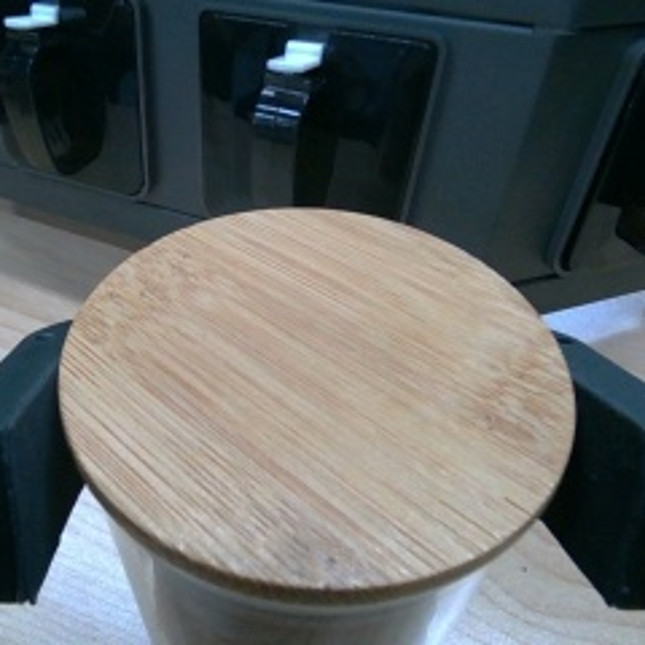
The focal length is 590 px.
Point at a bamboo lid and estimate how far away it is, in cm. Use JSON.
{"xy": [318, 399], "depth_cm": 6.1}
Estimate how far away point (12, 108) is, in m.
0.229
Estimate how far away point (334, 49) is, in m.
0.184
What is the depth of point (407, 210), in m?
0.206
